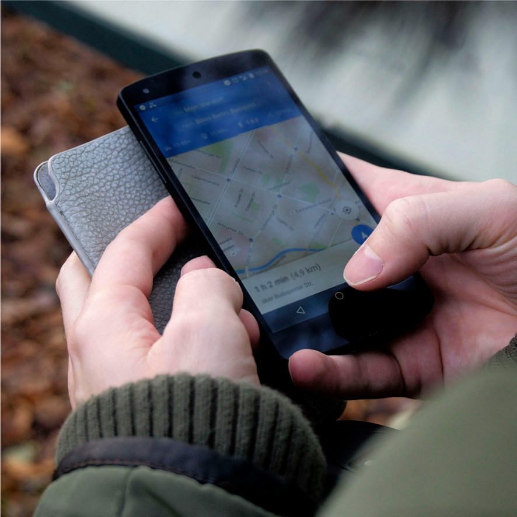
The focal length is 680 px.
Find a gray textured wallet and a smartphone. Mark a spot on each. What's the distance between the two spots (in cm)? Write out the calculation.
Gray textured wallet: pixel (115, 204), depth: about 30.0 cm
Smartphone: pixel (266, 199), depth: about 31.1 cm
Offset in the image plane: about 6.7 cm
Depth offset = 31.1 - 30.0 = 1.1 cm
Total distance = sqrt(offset in the image plane^2 + depth offset^2) = sqrt(6.7^2 + 1.1^2) = 6.8 cm
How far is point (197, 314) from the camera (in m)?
0.228
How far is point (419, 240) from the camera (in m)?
0.282
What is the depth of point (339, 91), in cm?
37.2
